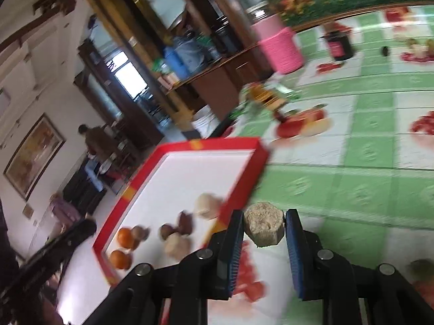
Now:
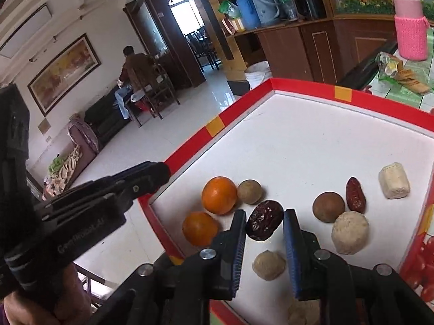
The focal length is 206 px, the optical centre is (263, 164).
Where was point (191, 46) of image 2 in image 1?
[144, 105]
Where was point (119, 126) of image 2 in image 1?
[98, 198]
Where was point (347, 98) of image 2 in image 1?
[201, 147]
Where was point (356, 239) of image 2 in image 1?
[172, 250]
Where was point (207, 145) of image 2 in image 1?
[127, 207]
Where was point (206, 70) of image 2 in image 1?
[163, 125]
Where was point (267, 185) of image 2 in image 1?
[150, 226]
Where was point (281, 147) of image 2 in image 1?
[161, 198]
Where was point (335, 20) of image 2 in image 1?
[252, 48]
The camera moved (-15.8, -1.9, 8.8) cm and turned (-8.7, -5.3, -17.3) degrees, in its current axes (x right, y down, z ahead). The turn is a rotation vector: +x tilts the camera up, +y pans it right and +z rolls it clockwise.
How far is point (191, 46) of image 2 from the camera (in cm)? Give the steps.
Match in image 1: (144, 105)
Lens distortion: too large to triangulate
Depth by eye ≈ 345.0 cm
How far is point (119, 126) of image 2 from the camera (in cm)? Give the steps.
Match in image 1: (98, 198)
Lens distortion: too large to triangulate
Depth by eye ≈ 337.7 cm
